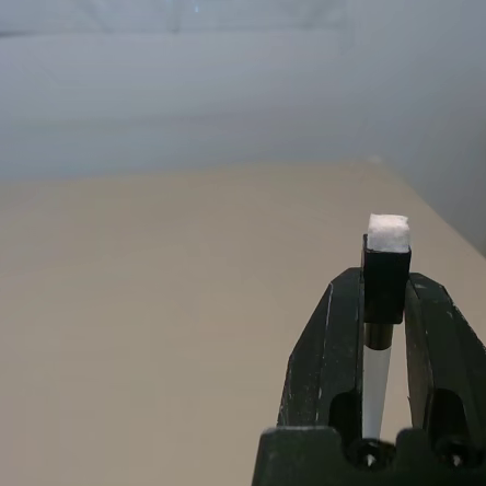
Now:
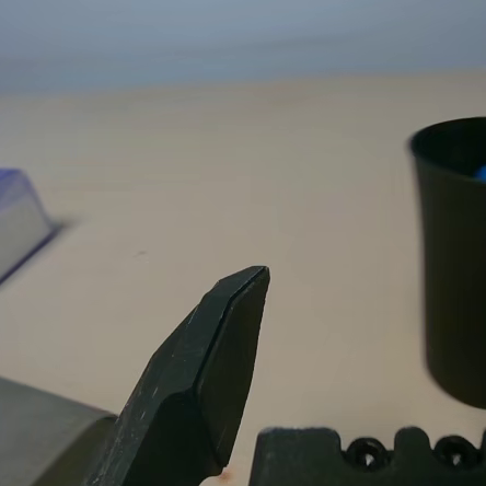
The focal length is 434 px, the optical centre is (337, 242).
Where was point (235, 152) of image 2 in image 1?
[121, 301]
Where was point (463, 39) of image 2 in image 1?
[357, 117]
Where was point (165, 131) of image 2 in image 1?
[39, 261]
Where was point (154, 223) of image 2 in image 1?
[18, 442]
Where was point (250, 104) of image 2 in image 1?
[139, 212]
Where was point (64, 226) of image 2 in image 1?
out of view
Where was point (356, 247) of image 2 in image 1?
[248, 469]
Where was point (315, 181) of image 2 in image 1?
[208, 351]
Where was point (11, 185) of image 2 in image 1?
out of view
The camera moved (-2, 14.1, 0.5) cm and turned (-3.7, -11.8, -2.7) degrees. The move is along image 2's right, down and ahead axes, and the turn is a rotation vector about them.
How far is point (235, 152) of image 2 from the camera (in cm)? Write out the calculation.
In image 1: (121, 301)
Lens distortion: small
Corrected for the turn = (121, 301) rotated by (3.7, 11.8, 2.7) degrees = (223, 262)
Parallax in y = 262 - 152 = 110 px
Pixels from centre = 262 - 242 = 20 px
Depth = (focal length × move down - pixels from centre × move ahead) / parallax = (434 × 14.1 - 20 × 0.5) / 110 = (6119.4 - 10) / 110 = 6109.4 / 110 = 55.5 cm
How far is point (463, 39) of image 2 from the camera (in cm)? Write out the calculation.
In image 1: (357, 117)
Lens distortion: small
Corrected for the turn = (357, 117) rotated by (3.7, 11.8, 2.7) degrees = (457, 85)
Parallax in y = 85 - 39 = 46 px
Pixels from centre = 85 - 242 = -157 px
Depth = (focal length × move down - pixels from centre × move ahead) / parallax = (434 × 14.1 - (-157) × 0.5) / 46 = (6119.4 - (-78.5)) / 46 = 6197.9 / 46 = 134.7 cm
